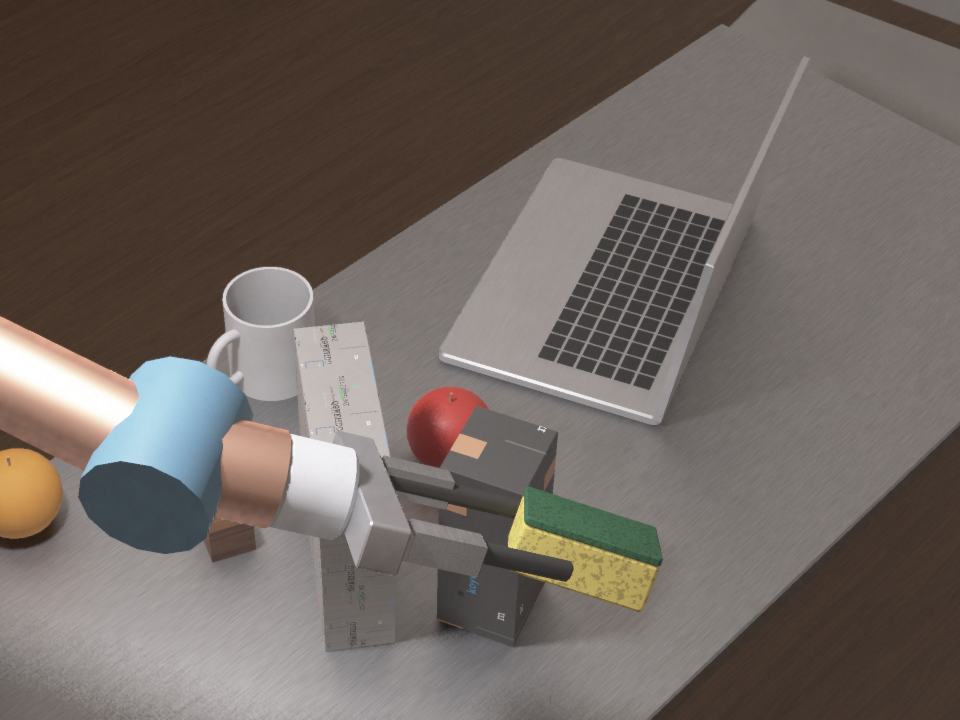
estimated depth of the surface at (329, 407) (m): 1.4
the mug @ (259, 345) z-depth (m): 1.6
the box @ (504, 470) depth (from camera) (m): 1.4
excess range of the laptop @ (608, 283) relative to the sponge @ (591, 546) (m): 0.6
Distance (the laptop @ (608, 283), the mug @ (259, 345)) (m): 0.4
